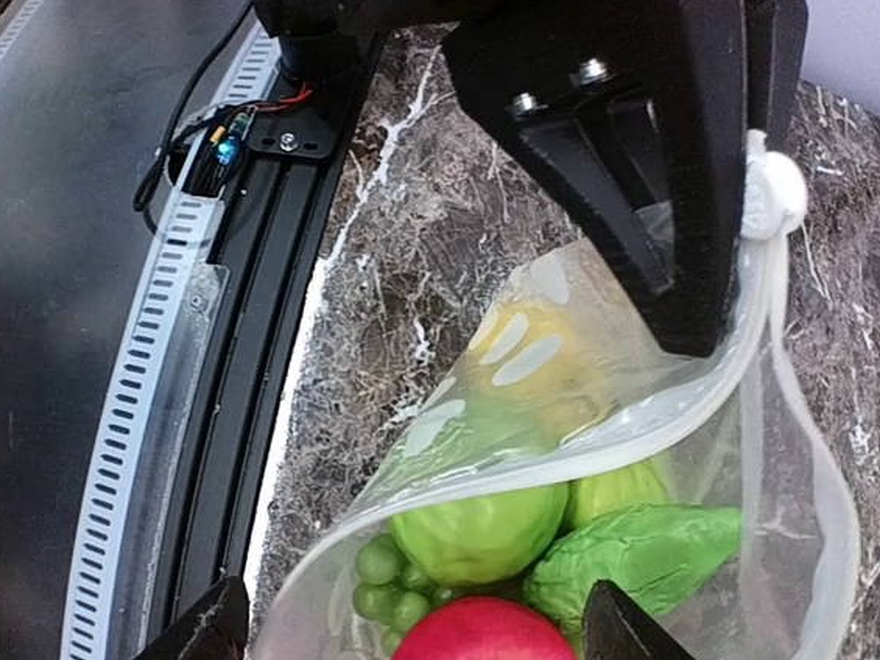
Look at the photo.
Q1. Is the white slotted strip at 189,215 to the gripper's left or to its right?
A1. left

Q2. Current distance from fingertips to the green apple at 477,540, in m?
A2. 0.095 m

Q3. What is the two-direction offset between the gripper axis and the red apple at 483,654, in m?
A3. 0.022 m to the right, 0.073 m down

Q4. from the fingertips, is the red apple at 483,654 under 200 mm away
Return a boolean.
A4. true

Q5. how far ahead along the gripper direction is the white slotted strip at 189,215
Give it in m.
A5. 0.314 m

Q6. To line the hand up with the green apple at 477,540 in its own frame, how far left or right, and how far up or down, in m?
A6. 0.022 m to the right, 0.057 m down

